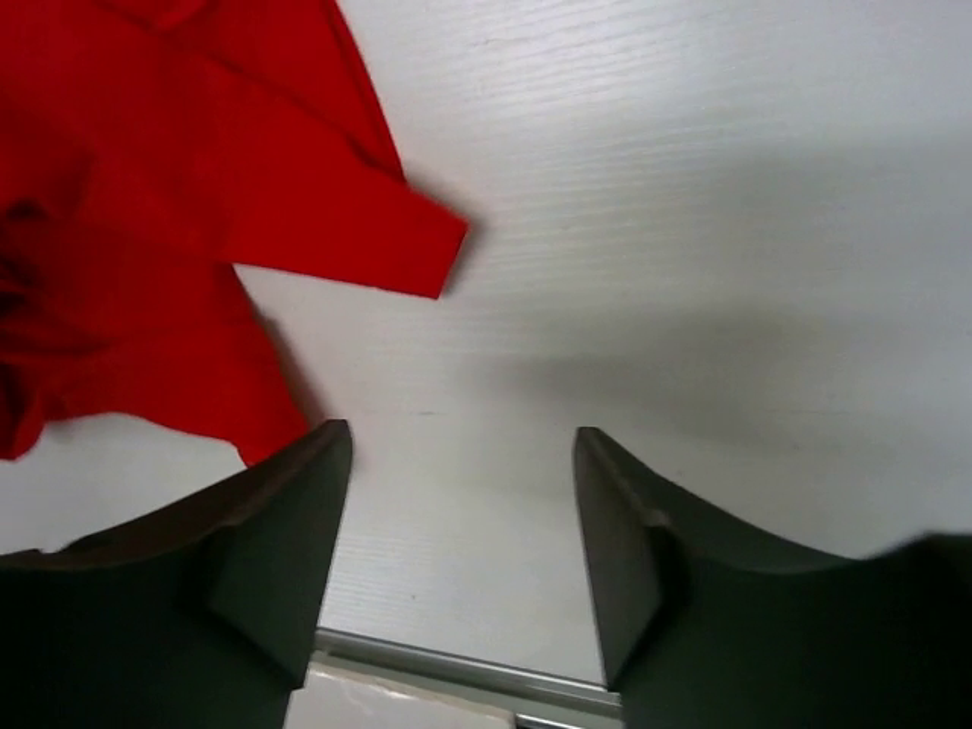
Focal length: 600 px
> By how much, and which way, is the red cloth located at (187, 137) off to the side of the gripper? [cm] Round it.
10 cm left.
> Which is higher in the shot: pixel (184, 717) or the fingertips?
The fingertips.
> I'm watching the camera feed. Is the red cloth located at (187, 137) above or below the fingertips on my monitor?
Above.
